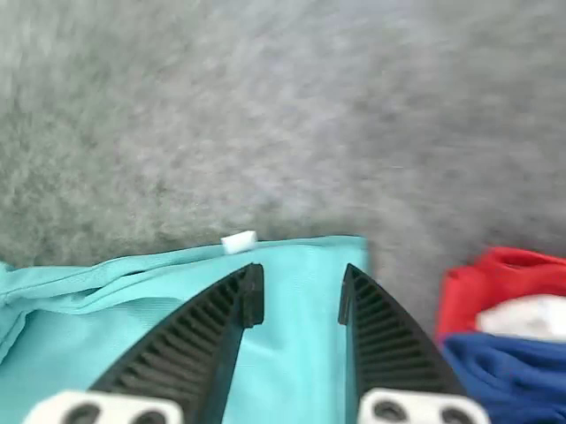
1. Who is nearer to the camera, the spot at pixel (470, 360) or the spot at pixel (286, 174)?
The spot at pixel (470, 360), by the look of it.
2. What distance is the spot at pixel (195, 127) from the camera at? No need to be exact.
Estimated at 20 cm.
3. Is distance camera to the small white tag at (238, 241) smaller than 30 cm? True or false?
True
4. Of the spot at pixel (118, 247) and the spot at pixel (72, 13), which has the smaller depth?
the spot at pixel (72, 13)
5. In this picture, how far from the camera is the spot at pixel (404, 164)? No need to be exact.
Approximately 20 cm.
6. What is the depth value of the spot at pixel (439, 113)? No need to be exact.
I'd say 20 cm.
